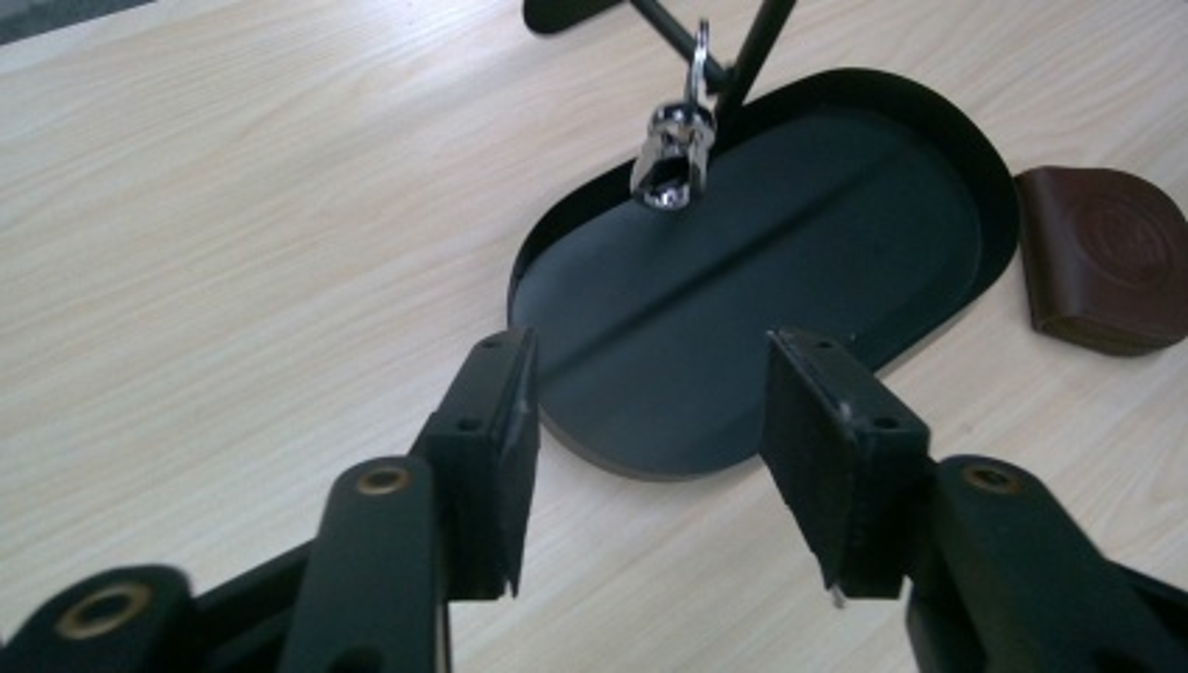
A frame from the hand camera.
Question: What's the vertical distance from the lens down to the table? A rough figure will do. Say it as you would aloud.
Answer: twenty-eight centimetres

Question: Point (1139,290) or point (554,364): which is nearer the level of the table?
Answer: point (554,364)

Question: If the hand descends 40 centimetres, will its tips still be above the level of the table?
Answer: no

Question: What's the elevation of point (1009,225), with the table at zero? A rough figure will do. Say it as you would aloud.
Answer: two centimetres

